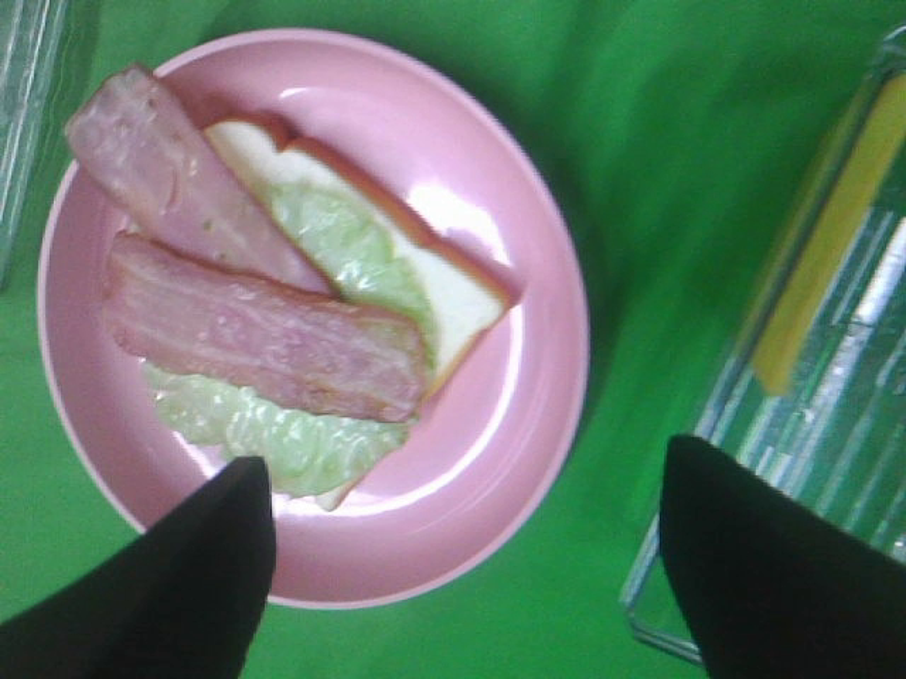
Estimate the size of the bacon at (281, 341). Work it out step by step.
Physical span ≈ 12.9 cm
Edges: (105, 288), (425, 385)
Apparent span = sqrt((425 - 105)^2 + (385 - 288)^2) = 334 px
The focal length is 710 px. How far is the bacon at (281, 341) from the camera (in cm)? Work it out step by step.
Distance = focal length * physical span / apparent span = 710 * 12.9 / 334 = 27.4 cm
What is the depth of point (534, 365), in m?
0.259
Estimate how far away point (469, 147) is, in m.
0.243
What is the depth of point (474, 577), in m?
0.290
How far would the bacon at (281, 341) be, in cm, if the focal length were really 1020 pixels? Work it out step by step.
Distance = focal length * physical span / apparent span = 1020 * 12.9 / 334 = 39.4 cm
